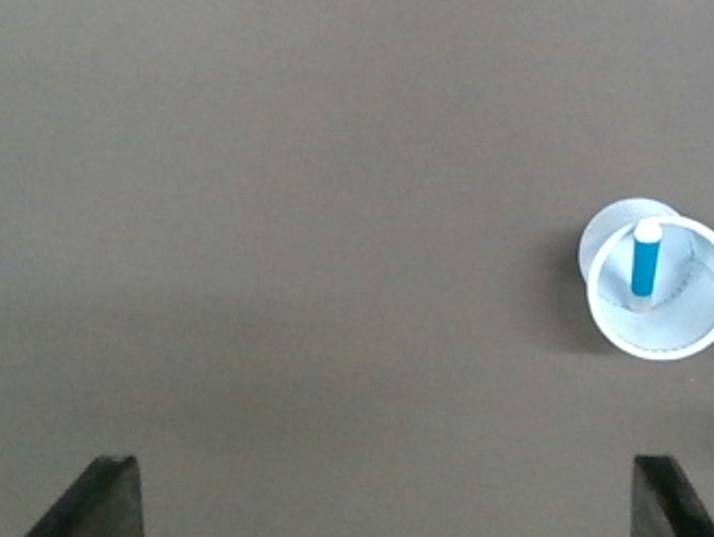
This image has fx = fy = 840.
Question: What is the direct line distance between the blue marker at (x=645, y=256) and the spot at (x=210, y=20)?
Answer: About 33.6 centimeters

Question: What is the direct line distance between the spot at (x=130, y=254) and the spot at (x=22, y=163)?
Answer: About 10.3 centimeters

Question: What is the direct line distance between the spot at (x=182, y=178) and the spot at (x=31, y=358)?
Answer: About 18.8 centimeters

